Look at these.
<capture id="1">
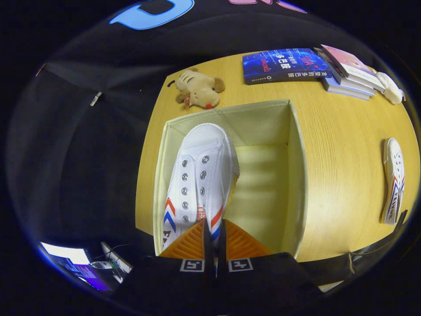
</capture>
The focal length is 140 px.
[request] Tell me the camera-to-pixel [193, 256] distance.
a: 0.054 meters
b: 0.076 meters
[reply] b
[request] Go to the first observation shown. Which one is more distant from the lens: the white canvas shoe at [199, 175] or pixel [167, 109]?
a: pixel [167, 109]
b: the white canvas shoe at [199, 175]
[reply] a
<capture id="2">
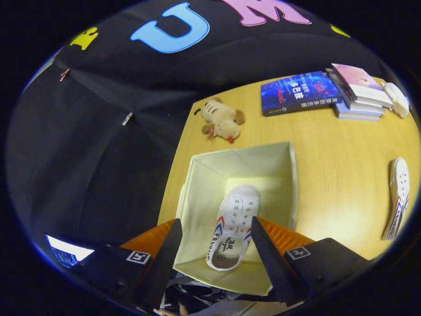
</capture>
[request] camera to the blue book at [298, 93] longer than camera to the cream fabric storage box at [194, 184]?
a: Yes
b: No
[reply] a
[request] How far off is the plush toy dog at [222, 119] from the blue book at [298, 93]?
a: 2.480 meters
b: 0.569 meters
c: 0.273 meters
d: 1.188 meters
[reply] c
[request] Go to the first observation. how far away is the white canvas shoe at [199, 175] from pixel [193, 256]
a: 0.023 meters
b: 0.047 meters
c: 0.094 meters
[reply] c
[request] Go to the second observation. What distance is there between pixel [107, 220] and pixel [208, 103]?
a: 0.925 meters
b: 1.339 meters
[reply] a
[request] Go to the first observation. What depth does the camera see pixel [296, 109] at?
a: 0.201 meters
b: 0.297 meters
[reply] b
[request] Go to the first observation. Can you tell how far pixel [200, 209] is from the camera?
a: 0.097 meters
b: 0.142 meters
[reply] b
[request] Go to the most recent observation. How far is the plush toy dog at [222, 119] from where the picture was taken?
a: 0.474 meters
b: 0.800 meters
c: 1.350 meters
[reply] a
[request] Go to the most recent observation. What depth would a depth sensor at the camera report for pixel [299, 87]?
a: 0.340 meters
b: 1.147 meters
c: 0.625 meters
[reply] a
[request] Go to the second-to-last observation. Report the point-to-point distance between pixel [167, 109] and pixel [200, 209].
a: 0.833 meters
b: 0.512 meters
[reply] b
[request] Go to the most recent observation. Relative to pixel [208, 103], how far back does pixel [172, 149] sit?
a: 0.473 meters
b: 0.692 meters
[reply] a
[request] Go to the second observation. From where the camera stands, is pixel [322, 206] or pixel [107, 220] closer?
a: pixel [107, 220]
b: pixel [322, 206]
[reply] b
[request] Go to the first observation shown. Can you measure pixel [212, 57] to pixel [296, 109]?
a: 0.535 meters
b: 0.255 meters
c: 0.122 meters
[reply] a
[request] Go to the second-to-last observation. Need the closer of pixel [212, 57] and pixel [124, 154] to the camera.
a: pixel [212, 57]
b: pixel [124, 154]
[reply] a
